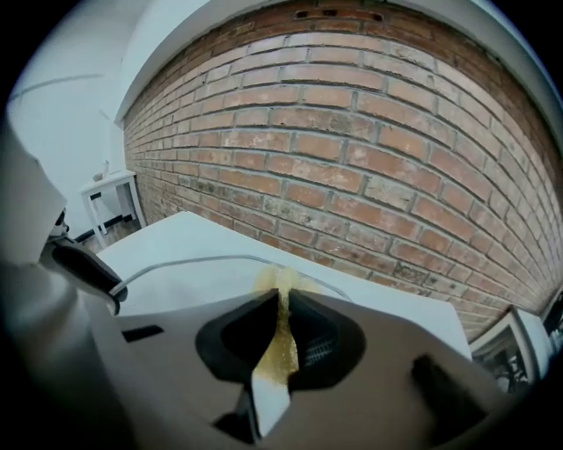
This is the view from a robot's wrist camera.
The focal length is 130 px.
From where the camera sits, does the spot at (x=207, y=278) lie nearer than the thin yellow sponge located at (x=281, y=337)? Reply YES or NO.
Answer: NO
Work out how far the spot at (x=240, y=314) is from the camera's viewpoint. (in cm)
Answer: 6.3 cm
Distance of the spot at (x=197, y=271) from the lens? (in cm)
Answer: 20.1 cm
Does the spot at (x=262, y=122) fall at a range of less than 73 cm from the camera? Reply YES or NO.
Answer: YES
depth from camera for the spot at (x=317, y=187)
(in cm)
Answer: 30.9 cm
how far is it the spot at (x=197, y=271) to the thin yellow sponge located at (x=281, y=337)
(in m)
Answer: 0.180 m
